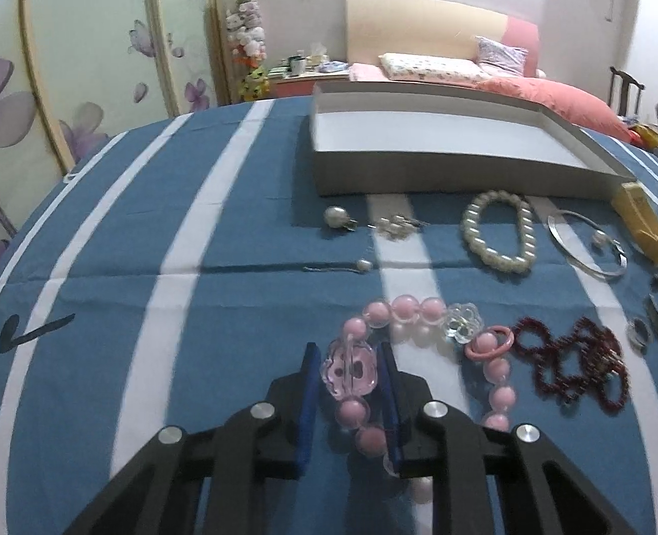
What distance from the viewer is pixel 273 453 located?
0.06 m

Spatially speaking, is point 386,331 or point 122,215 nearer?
point 386,331

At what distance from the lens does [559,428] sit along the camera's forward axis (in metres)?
0.09

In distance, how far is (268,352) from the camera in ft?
0.44

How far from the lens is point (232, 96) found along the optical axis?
6.291ft

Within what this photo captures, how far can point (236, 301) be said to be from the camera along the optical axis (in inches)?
6.07

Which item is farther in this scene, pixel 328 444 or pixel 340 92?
pixel 340 92

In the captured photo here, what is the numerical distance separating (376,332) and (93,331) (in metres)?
0.17

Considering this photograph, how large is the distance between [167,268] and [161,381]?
7.6 centimetres

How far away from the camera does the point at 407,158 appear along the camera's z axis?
7.37 inches

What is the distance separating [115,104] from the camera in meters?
0.82

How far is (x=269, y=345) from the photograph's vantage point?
13.6 cm

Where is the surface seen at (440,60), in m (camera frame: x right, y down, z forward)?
(0.707, -1.374, 1.594)

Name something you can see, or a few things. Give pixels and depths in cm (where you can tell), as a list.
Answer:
- blue striped cloth (149,351): 13.5 cm
- pink bead bracelet (420,346)

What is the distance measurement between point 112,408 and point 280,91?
6.546 ft

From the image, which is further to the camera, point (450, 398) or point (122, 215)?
point (122, 215)

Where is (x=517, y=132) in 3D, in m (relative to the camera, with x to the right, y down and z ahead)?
(0.233, -0.172, 0.306)

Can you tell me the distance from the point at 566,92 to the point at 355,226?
4.835 feet
